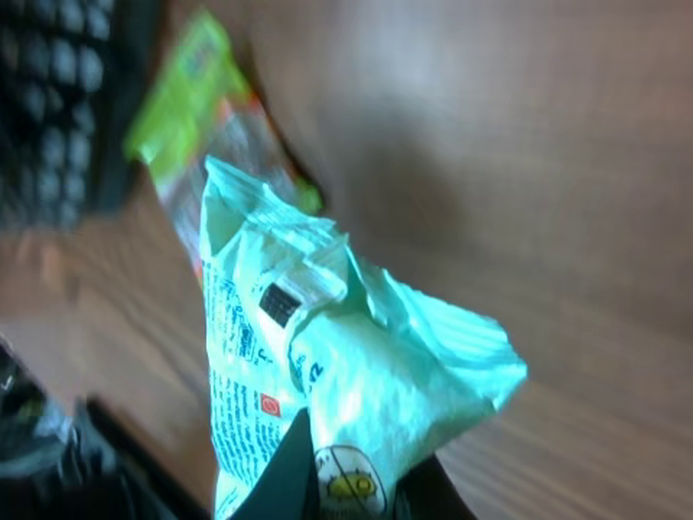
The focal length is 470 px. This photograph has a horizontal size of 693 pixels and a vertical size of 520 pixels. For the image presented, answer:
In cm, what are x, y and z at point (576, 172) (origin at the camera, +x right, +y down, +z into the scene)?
(10.8, -4.1, 21.4)

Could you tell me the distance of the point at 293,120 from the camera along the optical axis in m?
0.33

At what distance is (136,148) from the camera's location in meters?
0.41

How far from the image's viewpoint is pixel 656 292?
0.640 ft

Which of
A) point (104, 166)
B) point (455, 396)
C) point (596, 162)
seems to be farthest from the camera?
point (104, 166)

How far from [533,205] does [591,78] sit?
6.3 centimetres

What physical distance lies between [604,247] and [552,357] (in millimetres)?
57

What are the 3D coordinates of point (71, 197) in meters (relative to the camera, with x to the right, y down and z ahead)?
(-0.256, -0.059, 0.442)

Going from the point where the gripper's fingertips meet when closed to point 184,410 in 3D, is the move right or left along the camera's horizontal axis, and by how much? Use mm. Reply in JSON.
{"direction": "left", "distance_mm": 147}

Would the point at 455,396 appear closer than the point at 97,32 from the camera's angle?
Yes

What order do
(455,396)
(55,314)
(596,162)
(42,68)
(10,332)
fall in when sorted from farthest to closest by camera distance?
(10,332) → (55,314) → (42,68) → (596,162) → (455,396)

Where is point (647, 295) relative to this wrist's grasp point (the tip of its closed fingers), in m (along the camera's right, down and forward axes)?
(0.127, -0.019, 0.102)

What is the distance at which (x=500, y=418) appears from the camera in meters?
0.24

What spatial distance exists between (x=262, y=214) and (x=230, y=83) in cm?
26.0

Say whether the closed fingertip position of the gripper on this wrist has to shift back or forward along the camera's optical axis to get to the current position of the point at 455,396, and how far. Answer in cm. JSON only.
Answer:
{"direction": "back", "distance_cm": 1.7}

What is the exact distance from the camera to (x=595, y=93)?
20.9 centimetres

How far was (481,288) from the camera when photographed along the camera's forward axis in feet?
0.80

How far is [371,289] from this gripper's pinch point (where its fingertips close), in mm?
29

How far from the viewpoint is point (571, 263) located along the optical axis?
217 mm

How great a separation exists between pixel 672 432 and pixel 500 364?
164 mm

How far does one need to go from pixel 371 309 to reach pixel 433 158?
0.19m

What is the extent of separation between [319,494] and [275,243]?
56 millimetres

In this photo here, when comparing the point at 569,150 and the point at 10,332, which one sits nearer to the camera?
the point at 569,150

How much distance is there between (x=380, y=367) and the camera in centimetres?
7.8

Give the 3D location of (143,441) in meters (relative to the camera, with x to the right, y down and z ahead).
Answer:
(-0.200, 0.179, 0.466)

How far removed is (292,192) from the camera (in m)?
0.31

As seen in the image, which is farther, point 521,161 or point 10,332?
point 10,332
